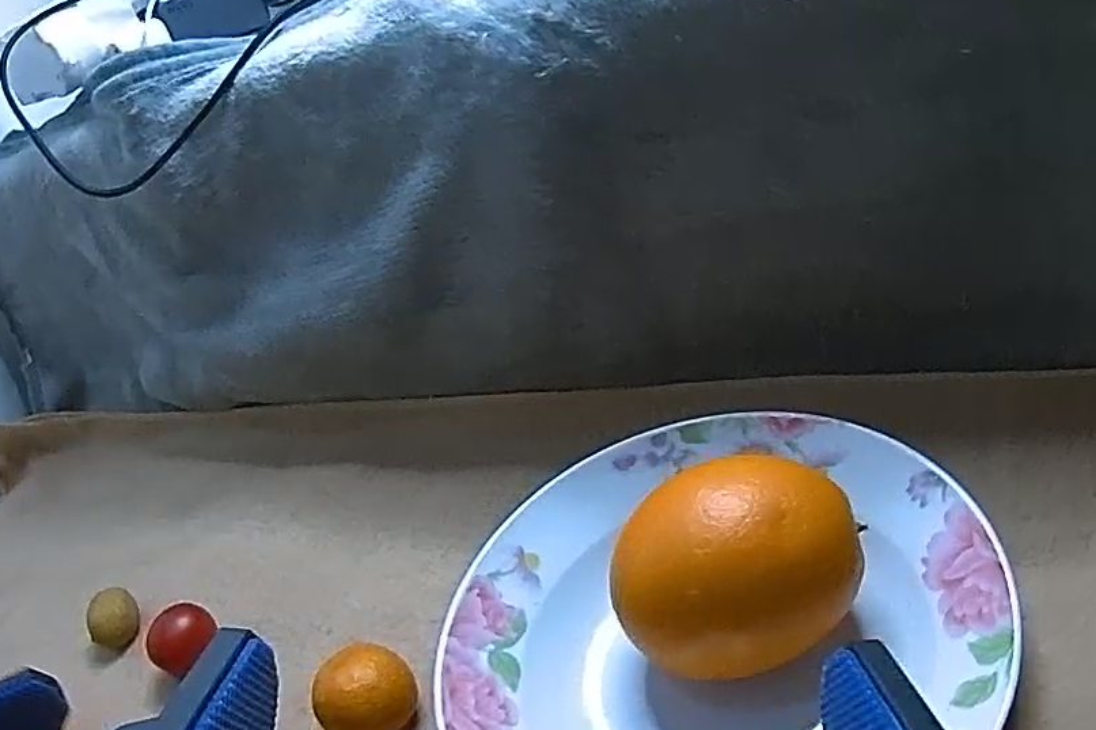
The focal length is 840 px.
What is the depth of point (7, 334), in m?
0.493
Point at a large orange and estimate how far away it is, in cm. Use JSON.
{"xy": [736, 563], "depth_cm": 21.5}
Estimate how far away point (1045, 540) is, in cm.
24.3
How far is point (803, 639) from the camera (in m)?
0.220
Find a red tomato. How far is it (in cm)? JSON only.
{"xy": [178, 637], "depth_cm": 31.9}
